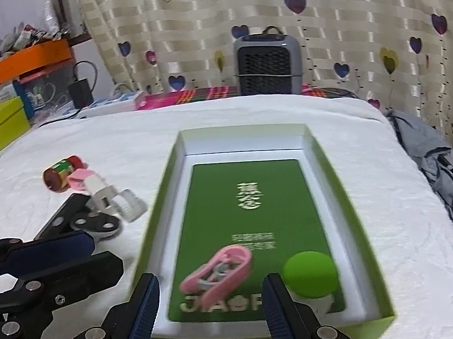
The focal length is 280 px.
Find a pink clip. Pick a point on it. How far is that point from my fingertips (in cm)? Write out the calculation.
Where the fingertips would meet: at (210, 286), depth ~ 12.9 cm
Pink clip: at (226, 271), depth ~ 17.7 cm
Ahead = object depth - fingertip depth = 17.7 - 12.9 = 4.8 cm
Right of the fingertips ~ 1.0 cm
Down from the fingertips ~ 0.3 cm
Straight-line distance = sqrt(ahead**2 + right**2 + down**2) = sqrt(4.8**2 + 1.0**2 + 0.3**2) = 4.9 cm
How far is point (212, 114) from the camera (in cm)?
41.8
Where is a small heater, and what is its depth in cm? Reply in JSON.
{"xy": [268, 61], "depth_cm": 39.7}
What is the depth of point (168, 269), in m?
0.20
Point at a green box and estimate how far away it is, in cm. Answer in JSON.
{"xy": [0, 125], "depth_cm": 56.7}
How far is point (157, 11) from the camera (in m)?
0.58
